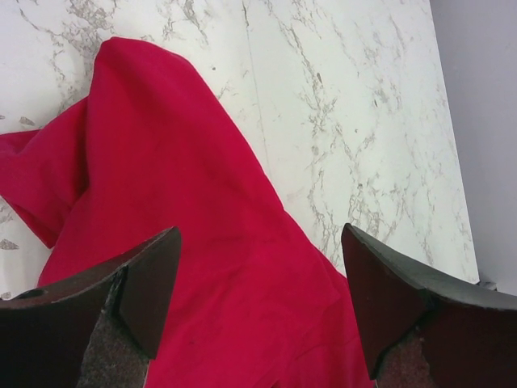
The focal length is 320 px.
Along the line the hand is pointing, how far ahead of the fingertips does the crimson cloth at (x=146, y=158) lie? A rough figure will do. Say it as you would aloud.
Eleven centimetres.

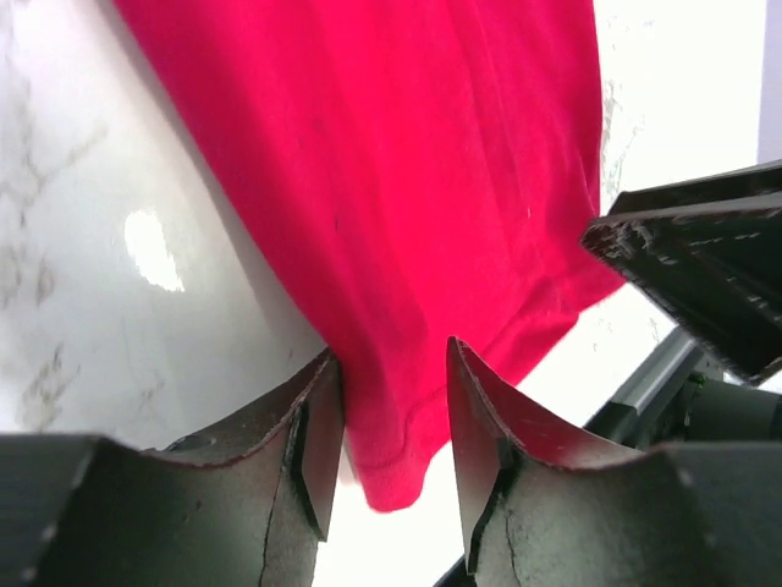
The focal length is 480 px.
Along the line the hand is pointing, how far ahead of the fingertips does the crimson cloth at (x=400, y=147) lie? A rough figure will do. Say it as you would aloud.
Six centimetres.

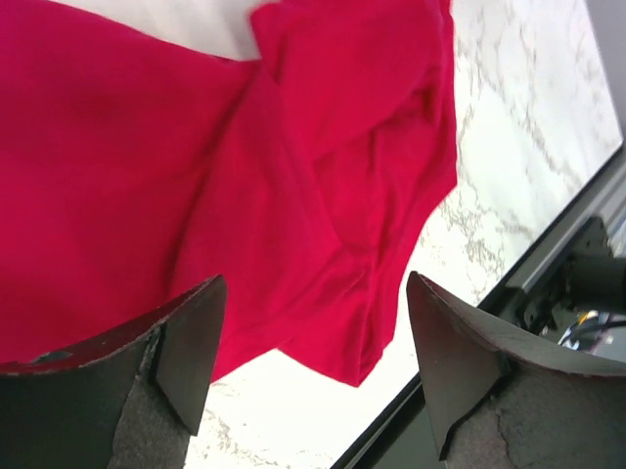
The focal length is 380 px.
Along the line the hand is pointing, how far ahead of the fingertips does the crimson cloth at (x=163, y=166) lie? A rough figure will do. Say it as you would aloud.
Eight centimetres.

